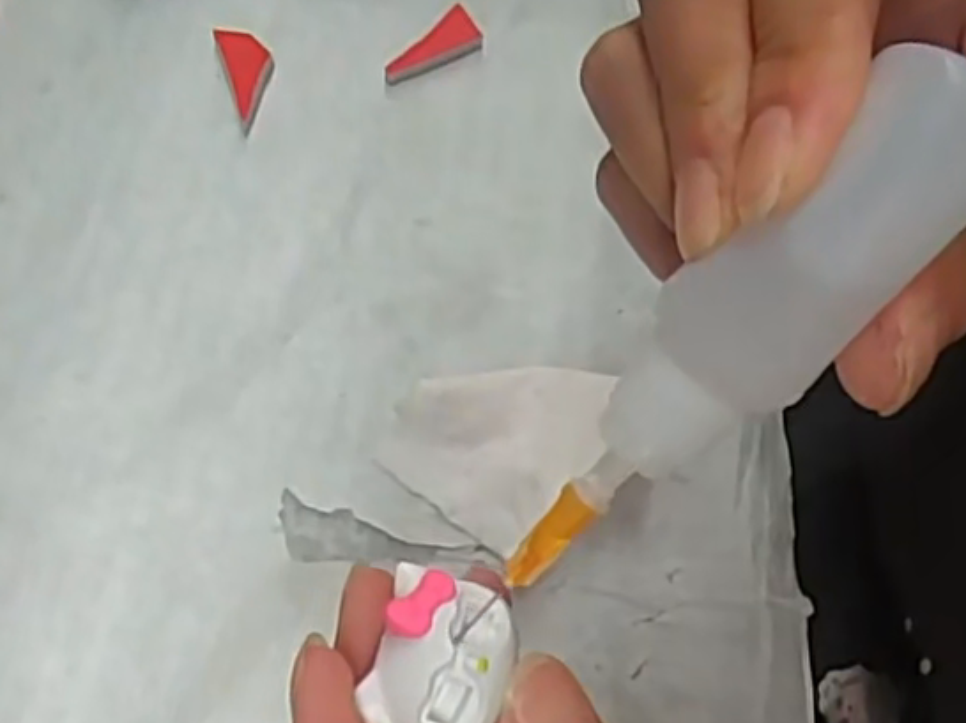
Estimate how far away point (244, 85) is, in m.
0.334
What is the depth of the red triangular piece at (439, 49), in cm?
33.9
